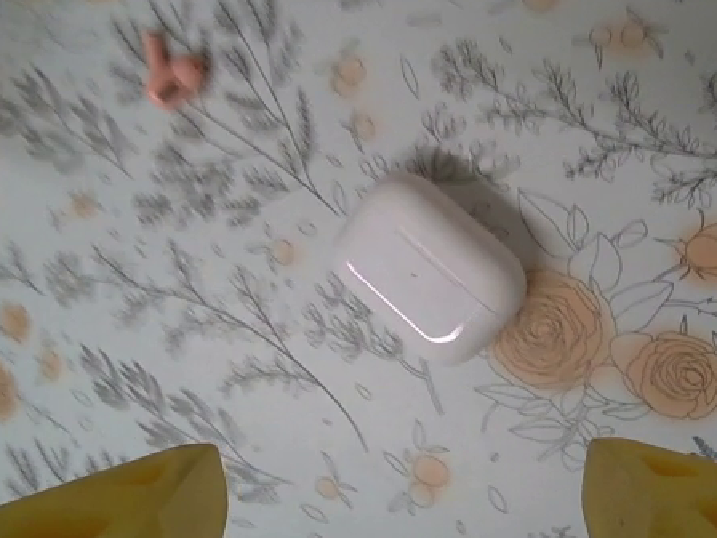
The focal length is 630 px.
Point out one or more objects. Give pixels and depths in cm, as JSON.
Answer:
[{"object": "white pebble-like case", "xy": [429, 268], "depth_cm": 18.8}]

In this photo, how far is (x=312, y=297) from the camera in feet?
0.752

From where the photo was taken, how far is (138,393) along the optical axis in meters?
0.270

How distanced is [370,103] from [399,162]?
2.3cm

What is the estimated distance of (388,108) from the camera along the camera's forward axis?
0.679ft

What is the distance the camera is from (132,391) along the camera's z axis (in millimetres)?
271

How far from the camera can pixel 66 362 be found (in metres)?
0.284

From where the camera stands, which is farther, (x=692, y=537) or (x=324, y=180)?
(x=324, y=180)

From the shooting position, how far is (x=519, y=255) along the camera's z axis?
197 millimetres

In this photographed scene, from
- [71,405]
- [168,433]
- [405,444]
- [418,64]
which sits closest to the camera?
[418,64]

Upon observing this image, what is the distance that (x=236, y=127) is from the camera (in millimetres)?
232

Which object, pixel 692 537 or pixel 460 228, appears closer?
pixel 692 537

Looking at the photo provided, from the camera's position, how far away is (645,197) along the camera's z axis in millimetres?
179

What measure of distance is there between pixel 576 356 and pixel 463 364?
0.037m

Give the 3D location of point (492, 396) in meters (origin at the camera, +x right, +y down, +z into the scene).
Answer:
(0.044, 0.042, 0.207)

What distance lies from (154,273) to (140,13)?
0.102m

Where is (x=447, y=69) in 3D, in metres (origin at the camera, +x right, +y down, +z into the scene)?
(0.029, -0.064, 0.197)

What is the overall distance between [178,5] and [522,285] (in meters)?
0.165
